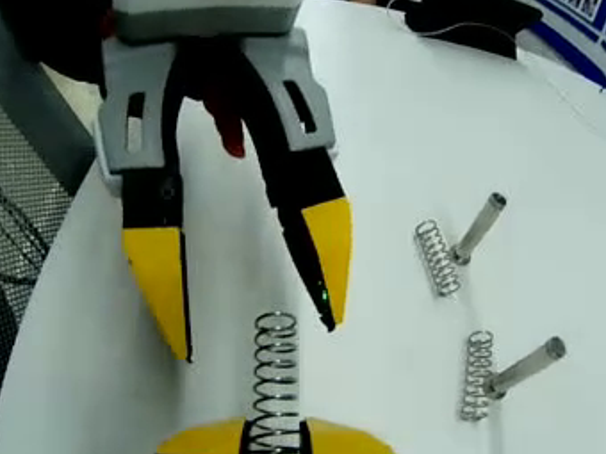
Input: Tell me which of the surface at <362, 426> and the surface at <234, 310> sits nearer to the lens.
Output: the surface at <362, 426>
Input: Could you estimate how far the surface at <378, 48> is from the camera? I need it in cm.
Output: roughly 46.2 cm
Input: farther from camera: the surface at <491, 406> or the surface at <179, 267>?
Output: the surface at <491, 406>
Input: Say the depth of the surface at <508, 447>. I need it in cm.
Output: roughly 15.9 cm
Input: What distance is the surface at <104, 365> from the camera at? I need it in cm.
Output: roughly 16.2 cm
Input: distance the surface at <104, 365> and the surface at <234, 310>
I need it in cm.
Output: roughly 7.6 cm
